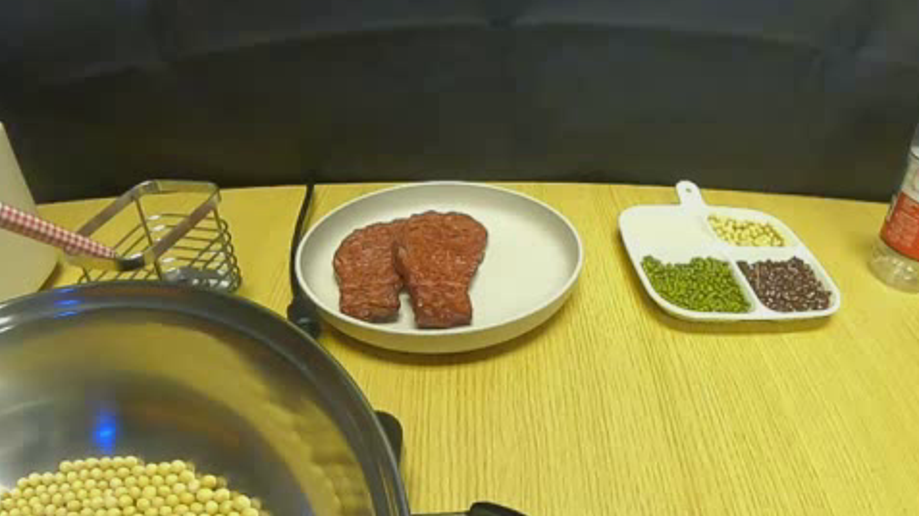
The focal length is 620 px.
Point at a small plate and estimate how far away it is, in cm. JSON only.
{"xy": [536, 243], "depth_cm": 48.9}
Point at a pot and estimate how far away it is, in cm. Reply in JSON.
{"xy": [158, 374], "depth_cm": 23.5}
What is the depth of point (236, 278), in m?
0.438
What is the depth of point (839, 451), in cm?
31.6
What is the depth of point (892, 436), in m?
0.320
